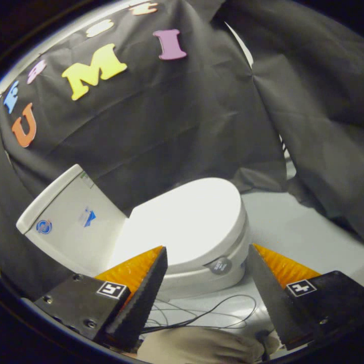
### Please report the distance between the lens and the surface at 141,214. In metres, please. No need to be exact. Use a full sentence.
The distance between the lens and the surface at 141,214 is 0.60 m.

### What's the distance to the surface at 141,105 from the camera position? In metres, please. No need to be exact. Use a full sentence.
Along the camera's viewing axis, the surface at 141,105 is 0.87 m out.

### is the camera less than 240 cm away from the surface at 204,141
yes

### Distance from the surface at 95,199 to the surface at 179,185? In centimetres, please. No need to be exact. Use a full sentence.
The surface at 179,185 and the surface at 95,199 are 73 cm apart.

